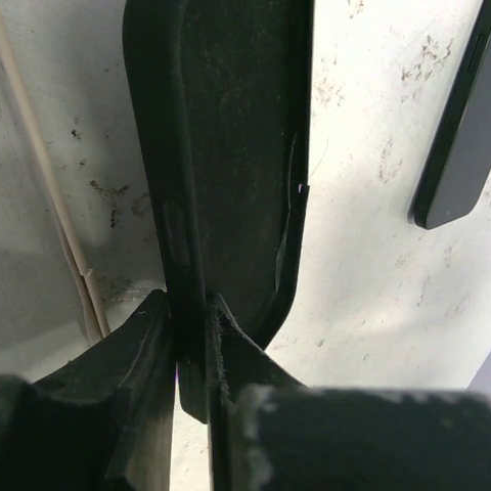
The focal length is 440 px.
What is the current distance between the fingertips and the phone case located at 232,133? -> 6 cm
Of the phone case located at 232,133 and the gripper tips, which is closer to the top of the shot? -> the phone case located at 232,133
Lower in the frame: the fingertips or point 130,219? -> the fingertips
